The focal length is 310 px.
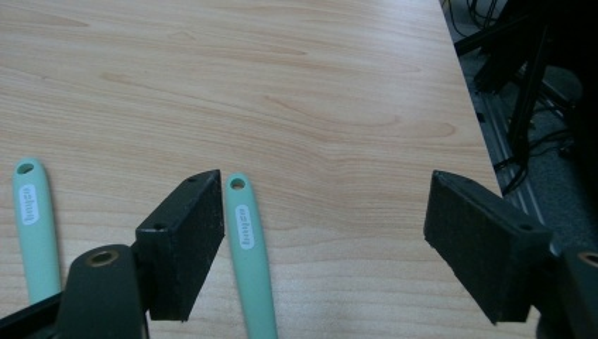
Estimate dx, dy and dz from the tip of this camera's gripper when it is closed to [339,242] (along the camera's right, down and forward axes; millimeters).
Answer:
(13, 33, 54)

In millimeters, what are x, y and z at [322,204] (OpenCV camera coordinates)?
(14, 20, 178)

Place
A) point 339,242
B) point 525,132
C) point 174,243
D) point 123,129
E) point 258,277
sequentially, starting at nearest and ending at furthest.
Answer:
point 174,243 → point 258,277 → point 339,242 → point 123,129 → point 525,132

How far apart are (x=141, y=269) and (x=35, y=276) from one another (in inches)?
4.43

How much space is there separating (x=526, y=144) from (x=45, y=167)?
1.231m

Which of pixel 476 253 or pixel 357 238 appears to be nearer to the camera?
pixel 476 253

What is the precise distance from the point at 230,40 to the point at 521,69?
1.216m

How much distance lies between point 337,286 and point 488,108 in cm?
122.6

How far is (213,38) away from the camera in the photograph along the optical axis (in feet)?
0.820

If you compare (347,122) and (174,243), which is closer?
(174,243)

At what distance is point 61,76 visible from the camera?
8.26 inches

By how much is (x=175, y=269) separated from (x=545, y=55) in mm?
1246

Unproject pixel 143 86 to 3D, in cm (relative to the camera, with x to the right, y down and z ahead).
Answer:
(-10.8, -5.8, 21.3)

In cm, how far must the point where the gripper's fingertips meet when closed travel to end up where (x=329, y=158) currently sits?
8.6

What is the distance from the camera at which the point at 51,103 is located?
196mm

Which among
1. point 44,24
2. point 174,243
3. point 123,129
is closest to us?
point 174,243

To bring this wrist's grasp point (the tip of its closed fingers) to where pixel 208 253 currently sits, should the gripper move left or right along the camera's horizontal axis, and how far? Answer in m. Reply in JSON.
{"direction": "left", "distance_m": 0.034}

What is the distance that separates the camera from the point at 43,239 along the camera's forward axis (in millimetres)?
144

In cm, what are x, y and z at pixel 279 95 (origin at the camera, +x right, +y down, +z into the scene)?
(-1.3, -5.4, 22.3)

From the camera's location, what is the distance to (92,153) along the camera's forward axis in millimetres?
180

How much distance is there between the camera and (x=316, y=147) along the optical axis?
200 mm

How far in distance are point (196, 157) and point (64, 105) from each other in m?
0.097

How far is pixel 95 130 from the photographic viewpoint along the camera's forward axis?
0.189 metres

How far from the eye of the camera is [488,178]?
0.663 ft

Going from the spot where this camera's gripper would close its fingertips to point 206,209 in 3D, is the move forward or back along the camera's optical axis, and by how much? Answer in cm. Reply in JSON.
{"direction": "back", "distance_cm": 2.7}

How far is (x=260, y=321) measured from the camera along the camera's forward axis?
0.442ft

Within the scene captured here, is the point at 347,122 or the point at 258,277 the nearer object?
the point at 258,277
